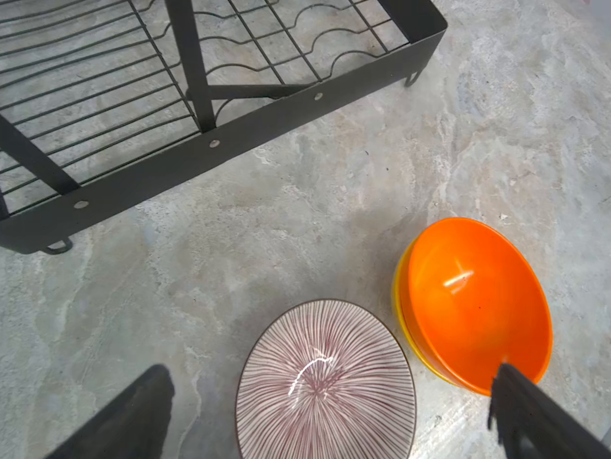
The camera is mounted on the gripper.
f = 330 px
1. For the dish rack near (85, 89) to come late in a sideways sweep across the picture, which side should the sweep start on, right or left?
right
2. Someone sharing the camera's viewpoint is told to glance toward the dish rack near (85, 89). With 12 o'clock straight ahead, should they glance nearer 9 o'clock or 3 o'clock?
9 o'clock
